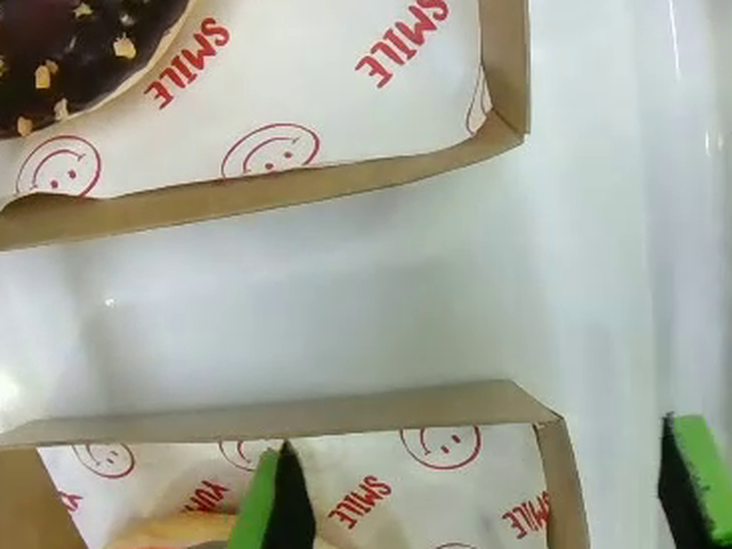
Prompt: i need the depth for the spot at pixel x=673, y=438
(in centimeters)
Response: Maybe 13.1cm.

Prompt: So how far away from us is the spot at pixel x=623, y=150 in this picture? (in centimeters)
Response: It's 13.6cm away.

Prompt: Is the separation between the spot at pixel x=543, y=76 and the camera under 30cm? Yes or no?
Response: Yes.

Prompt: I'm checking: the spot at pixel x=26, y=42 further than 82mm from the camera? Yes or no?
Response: Yes.

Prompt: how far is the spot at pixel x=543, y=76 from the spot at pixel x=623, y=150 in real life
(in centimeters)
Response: My estimate is 2.2cm.

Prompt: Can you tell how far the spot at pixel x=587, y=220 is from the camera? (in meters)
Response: 0.141m from the camera.

